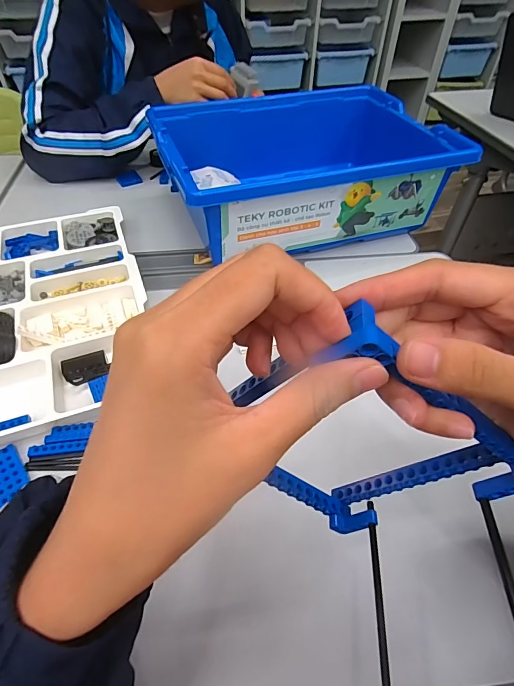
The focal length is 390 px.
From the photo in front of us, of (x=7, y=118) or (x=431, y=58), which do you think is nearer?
(x=7, y=118)

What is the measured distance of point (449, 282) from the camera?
0.519 feet

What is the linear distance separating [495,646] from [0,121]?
1.327 meters

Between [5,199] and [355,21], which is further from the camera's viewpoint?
[355,21]

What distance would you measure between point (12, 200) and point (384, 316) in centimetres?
78.4

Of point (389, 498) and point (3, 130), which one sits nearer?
point (389, 498)

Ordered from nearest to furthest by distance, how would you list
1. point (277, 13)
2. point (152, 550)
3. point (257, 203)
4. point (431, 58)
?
point (152, 550) → point (257, 203) → point (277, 13) → point (431, 58)

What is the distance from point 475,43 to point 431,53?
27.3cm

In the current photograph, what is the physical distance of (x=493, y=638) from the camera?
0.304 metres

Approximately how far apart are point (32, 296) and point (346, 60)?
2150 mm

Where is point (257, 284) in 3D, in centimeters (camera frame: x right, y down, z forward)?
(0.0, -1.8, 12.3)

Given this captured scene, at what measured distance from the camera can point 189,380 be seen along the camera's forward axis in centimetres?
11.5

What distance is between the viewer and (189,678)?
28.8 centimetres

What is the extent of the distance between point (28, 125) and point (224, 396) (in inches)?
31.10

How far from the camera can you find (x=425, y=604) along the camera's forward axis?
0.319 metres

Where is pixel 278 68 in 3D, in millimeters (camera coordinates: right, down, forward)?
(110, -1377, 1976)

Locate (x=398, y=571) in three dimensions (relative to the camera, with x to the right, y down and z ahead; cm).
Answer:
(11.9, 19.2, 33.1)

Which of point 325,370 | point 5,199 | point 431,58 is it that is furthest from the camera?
point 431,58

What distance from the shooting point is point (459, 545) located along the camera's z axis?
0.344m

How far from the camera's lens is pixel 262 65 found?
1953 mm

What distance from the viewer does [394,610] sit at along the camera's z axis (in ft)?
1.033

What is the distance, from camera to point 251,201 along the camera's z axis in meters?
0.490

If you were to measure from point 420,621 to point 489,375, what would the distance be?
279 mm
